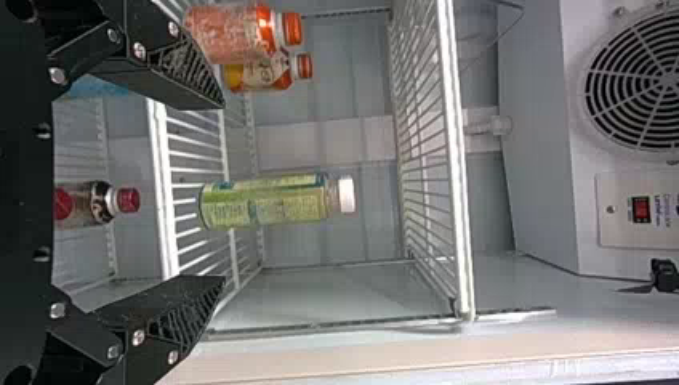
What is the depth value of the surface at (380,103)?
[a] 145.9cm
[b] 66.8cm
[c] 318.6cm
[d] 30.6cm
[b] 66.8cm
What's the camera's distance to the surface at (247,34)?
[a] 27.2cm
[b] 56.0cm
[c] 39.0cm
[c] 39.0cm
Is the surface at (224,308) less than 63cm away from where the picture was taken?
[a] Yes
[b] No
[a] Yes
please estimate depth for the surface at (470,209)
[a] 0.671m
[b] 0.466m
[a] 0.671m
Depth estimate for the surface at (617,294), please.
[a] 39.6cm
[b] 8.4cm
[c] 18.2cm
[a] 39.6cm
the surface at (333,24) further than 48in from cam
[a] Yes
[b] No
[b] No
